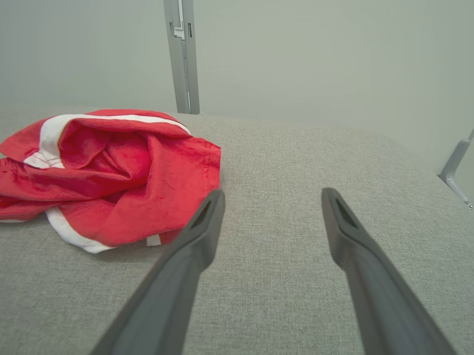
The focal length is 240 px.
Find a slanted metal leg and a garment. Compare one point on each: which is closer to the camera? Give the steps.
Slanted metal leg: at (447, 173), depth ≈ 93.8 cm
Garment: at (111, 169), depth ≈ 23.5 cm
Comparison: 23.5 < 93.8
Closer: garment
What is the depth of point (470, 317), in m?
0.200
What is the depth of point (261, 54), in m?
0.716
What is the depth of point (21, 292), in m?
0.177
